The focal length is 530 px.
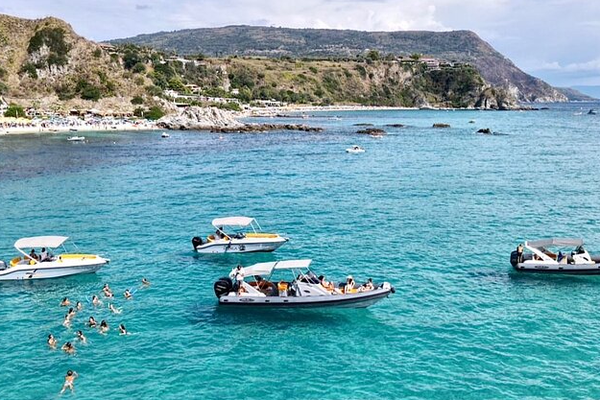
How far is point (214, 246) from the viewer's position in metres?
45.1

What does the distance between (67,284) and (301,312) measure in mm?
17748

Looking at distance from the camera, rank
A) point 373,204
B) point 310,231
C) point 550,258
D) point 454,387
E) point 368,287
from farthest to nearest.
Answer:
1. point 373,204
2. point 310,231
3. point 550,258
4. point 368,287
5. point 454,387

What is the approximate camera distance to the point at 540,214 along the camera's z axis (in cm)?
5745

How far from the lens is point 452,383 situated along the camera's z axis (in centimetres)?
2578

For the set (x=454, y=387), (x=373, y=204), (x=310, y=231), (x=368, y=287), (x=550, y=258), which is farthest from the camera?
(x=373, y=204)

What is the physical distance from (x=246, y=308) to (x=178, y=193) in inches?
1541

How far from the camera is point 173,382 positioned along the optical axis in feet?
84.6

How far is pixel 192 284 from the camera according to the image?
127 feet

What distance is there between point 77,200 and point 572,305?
54780mm

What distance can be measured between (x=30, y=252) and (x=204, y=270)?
1415 centimetres

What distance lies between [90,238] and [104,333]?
2036cm

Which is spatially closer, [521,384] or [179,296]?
[521,384]

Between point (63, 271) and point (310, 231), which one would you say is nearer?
point (63, 271)

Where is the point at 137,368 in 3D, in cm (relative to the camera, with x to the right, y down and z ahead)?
(-828, 862, 2697)

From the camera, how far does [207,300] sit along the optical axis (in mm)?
35812

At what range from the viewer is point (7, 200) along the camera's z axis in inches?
2494

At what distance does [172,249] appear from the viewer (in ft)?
152

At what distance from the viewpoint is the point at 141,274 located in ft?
132

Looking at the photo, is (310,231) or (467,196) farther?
(467,196)

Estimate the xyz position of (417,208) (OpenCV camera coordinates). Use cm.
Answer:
(1338, 100, 6097)

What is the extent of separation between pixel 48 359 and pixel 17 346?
2.68m

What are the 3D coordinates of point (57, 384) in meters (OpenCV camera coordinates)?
(-11.76, 8.93, 25.56)
